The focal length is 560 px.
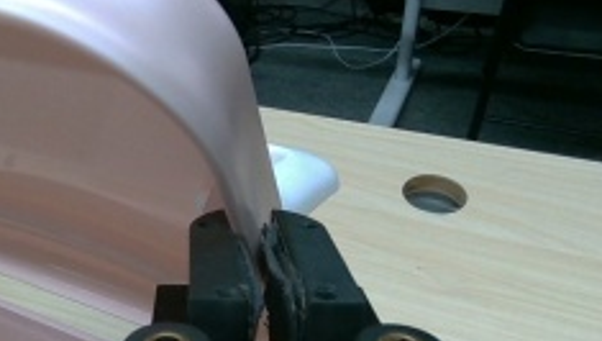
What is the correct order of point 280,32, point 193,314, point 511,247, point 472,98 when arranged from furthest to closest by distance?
point 280,32, point 472,98, point 511,247, point 193,314

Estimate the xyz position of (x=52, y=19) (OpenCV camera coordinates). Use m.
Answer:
(-0.034, -0.021, 0.073)

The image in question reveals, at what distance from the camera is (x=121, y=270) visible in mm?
189

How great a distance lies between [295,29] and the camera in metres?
2.115

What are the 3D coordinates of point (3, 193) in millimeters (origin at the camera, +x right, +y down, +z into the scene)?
(-109, 8, 190)

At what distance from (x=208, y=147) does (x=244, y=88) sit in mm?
15

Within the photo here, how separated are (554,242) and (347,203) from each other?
0.491 feet

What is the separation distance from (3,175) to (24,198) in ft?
0.036

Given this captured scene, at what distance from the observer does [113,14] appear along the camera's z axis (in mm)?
77

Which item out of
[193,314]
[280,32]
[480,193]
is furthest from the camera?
[280,32]

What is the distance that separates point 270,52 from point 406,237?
1650 millimetres

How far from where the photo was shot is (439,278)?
404 millimetres

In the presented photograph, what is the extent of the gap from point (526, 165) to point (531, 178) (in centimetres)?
1.8

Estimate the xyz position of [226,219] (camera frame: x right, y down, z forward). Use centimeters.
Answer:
(-1.5, 0.9, 10.7)

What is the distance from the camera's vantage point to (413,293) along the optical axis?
393 mm

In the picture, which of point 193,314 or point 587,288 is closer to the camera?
point 193,314

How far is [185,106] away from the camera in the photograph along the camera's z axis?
0.082 m

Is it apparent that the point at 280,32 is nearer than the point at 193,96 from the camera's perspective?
No

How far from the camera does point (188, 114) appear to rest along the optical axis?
0.268ft

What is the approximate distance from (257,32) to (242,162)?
2090 millimetres

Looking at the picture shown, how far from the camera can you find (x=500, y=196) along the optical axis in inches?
18.69

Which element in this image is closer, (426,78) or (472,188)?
(472,188)

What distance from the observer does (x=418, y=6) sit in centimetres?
165.4
